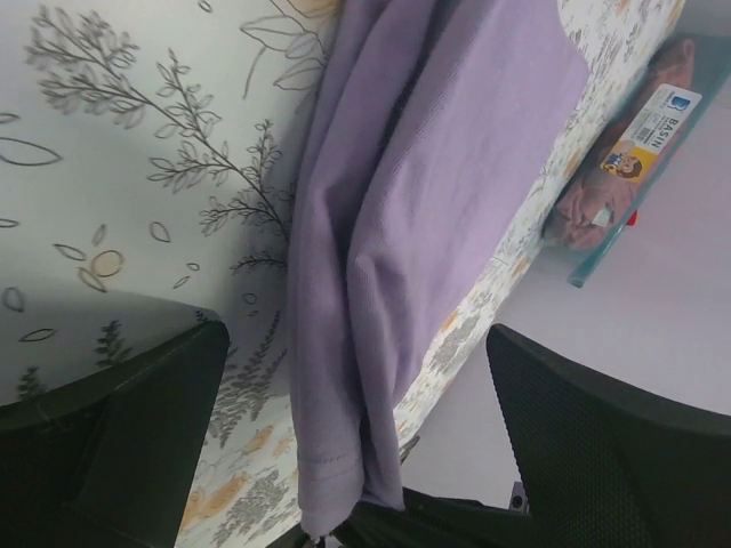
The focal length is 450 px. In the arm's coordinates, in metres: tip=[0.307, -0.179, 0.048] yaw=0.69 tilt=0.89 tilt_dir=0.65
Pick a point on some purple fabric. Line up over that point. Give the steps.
Purple fabric: pixel (402, 222)
Where the gripper would land: (352, 332)
Error right in the image ≈ 0.028 m
Error up in the image ≈ 0.028 m
Image right, in the arm's axes = (cos(yaw), sin(yaw)) = (cos(0.69), sin(0.69)) = (0.771, 0.637)
Image up, in the arm's axes = (-sin(yaw), cos(yaw)) = (-0.637, 0.771)
Move = error right × image right + error up × image up = 0.028 × (0.771, 0.637) + 0.028 × (-0.637, 0.771) = (0.004, 0.039) m
New position = tip + move = (0.307, -0.179) + (0.004, 0.039) = (0.311, -0.140) m
Length of the move = √(0.004² + 0.039²) = 0.039 m
Already lined up (within 0.02 m)? 0.039 ≥ 0.02, so no
